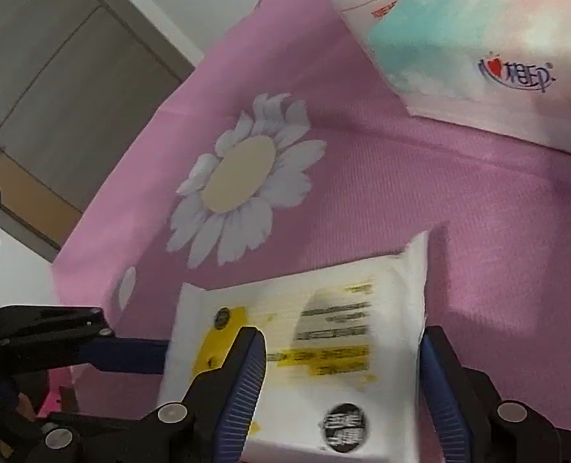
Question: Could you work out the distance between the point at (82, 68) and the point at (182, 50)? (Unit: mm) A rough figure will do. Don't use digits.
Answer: Three hundred sixty-nine millimetres.

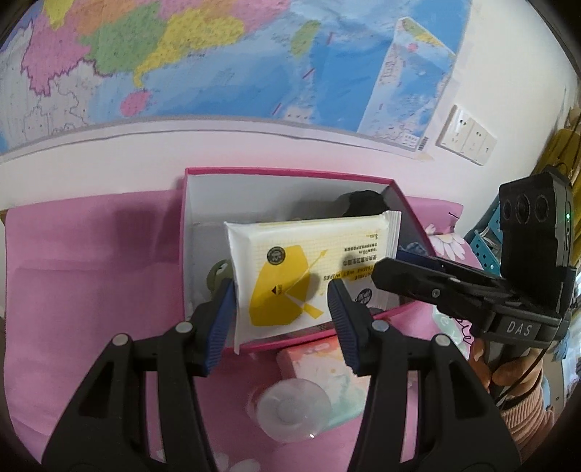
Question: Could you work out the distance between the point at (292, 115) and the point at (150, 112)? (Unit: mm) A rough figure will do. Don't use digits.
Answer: One hundred sixty millimetres.

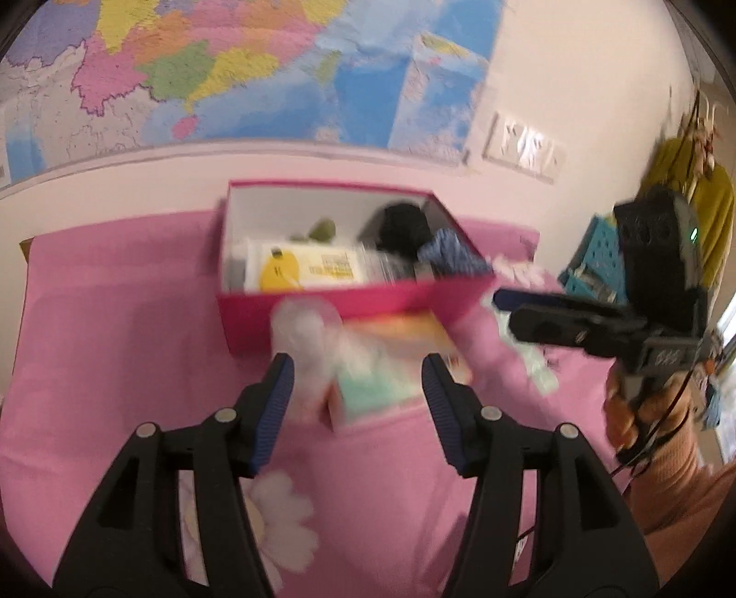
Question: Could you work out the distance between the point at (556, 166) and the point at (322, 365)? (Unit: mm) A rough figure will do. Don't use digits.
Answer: Six hundred twenty-five millimetres.

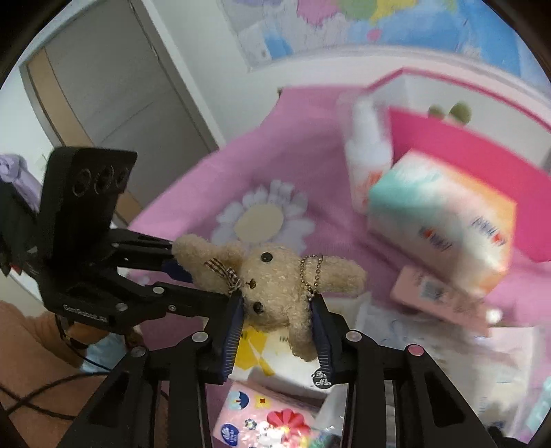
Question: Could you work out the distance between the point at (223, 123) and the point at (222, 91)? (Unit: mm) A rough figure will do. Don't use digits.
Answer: Three hundred eleven millimetres.

